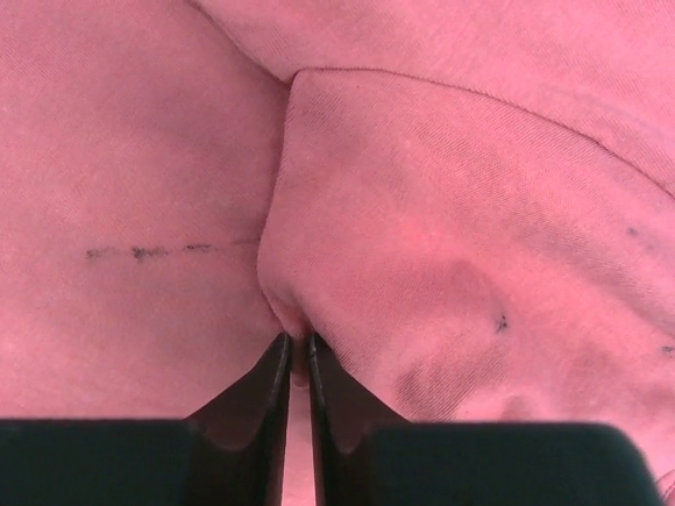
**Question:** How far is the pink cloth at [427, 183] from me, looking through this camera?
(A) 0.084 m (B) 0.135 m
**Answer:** (B)

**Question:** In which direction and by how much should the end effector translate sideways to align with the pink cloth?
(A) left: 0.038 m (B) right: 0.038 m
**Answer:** (B)

